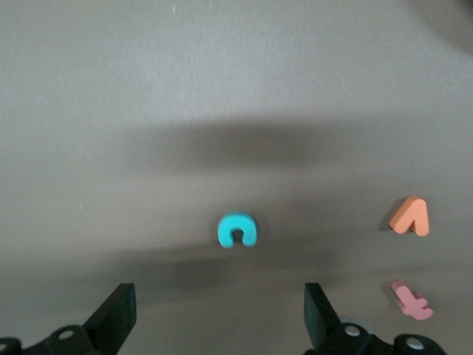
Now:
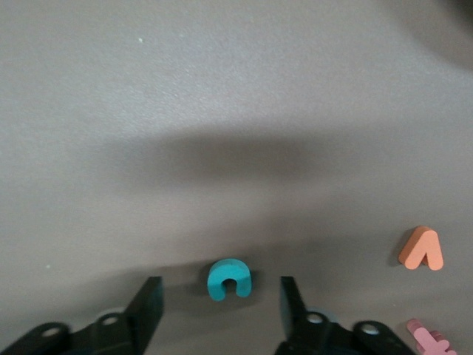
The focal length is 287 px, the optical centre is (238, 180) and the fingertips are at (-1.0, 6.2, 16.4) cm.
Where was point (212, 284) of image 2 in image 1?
[222, 233]
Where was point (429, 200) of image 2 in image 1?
[422, 172]
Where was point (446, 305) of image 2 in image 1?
[428, 269]
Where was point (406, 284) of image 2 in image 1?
[394, 247]
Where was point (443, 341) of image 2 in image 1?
[421, 299]
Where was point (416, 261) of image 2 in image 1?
[404, 227]
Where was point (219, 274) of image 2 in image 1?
[228, 224]
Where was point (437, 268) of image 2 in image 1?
[422, 234]
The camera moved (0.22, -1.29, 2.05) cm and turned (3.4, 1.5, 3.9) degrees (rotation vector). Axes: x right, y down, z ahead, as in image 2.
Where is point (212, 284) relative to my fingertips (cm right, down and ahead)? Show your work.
Match in image 1: (222, 233)
Lens distortion: small
With the camera's turn undone = (222, 233) rotated by (-3.4, -1.5, -3.9) degrees = (218, 252)
Disparity in y = 252 - 284 = -32 px
Pixels from centre = 252 - 180 = 72 px
Depth = (focal length × move down - pixels from centre × move ahead) / disparity = (287 × (-1.29) - 72 × 2.05) / (-32) = (-370.23 - 147.6) / (-32) = -517.83 / (-32) = 16.2 cm
Right of the camera = (x - centre x) × depth / focal length = (212 - 238) × 16.2 / 287 = -1.5 cm
Down from the camera = (y - centre y) × depth / focal length = (284 - 180) × 16.2 / 287 = 5.9 cm
Offset = (right, down, depth) - fingertips = (-1.5, 5.9, 16.2) - (-1.0, 6.2, 16.4) = (-0.5, -0.3, -0.2) cm
Between the fingers? yes
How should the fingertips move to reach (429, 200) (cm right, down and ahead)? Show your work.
Match in image 1: (422, 172)
Lens distortion: small
With the camera's turn undone = (422, 172) rotated by (-3.4, -1.5, -3.9) degrees = (411, 177)
Disparity in y = 177 - 200 = -23 px
Pixels from centre = 177 - 180 = -3 px
Depth = (focal length × move down - pixels from centre × move ahead) / disparity = (287 × (-1.29) - (-3) × 2.05) / (-23) = (-370.23 - (-6.15)) / (-23) = -364.08 / (-23) = 15.8 cm
Right of the camera = (x - centre x) × depth / focal length = (429 - 238) × 15.8 / 287 = 10.5 cm
Down from the camera = (y - centre y) × depth / focal length = (200 - 180) × 15.8 / 287 = 1.1 cm
Offset = (right, down, depth) - fingertips = (10.5, 1.1, 15.8) - (-1.0, 6.2, 16.4) = (11.5, -5.1, -0.6) cm
Between the fingers? no
